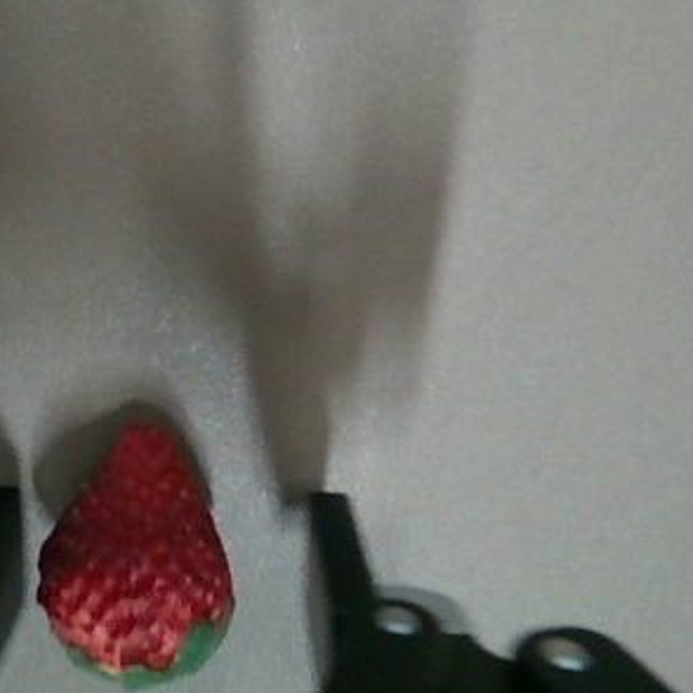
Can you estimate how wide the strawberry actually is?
~3.1 cm

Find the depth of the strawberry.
~13.4 cm

